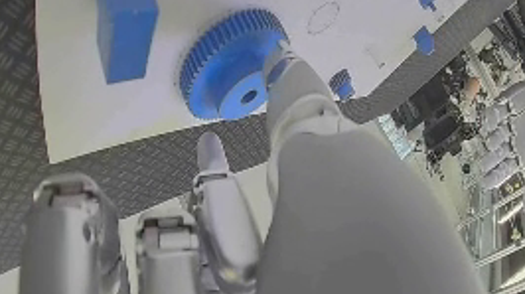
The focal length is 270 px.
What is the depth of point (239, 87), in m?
0.123
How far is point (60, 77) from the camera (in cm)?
7.8
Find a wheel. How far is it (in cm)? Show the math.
Position in the image: (231, 64)
Edges: (210, 120), (249, 8)
Size in the image = √((249 − 210)² + (120 − 8)²) = 119 px
Physical size ≈ 5.3 cm
Depth = focal length × physical size ÷ size in the image = 270 × 5.3 ÷ 119 = 12.0 cm
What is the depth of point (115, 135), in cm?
13.2
